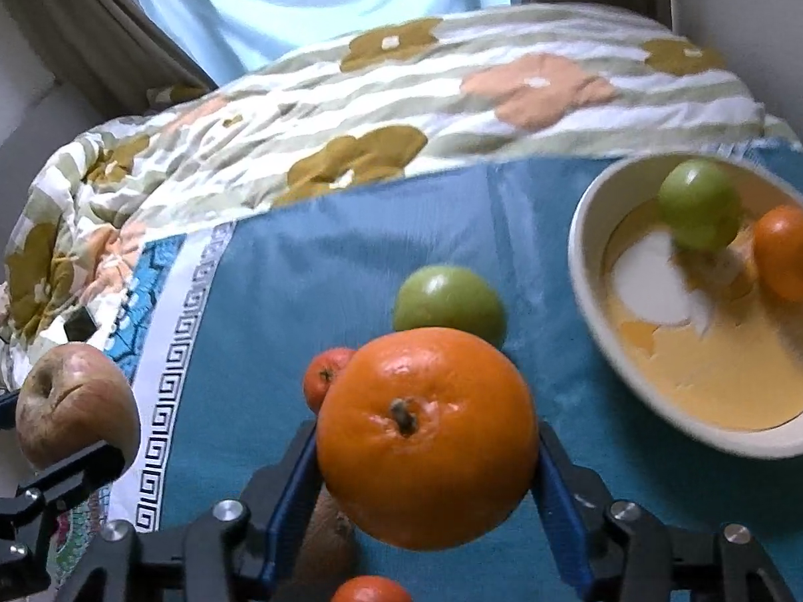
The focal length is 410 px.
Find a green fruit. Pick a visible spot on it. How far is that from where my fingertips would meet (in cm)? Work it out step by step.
Where the fingertips would meet: pixel (426, 437), depth: about 12.9 cm
Green fruit: pixel (449, 297), depth: about 17.9 cm
Ahead = object depth - fingertip depth = 17.9 - 12.9 = 5.0 cm
Right of the fingertips: about 1.1 cm
Down from the fingertips: about -4.9 cm
Straight-line distance = sqrt(ahead^2 + right^2 + down^2) = sqrt(5.0^2 + 1.1^2 + (-4.9)^2) = 7.1 cm
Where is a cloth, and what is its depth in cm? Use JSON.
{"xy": [227, 312], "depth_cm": 27.4}
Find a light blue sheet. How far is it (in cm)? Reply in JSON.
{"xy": [242, 8], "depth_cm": 101.6}
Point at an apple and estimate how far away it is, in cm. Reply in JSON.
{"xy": [76, 402], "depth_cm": 11.9}
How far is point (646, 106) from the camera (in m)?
0.562
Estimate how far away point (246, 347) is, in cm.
25.3
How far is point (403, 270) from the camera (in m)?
0.253
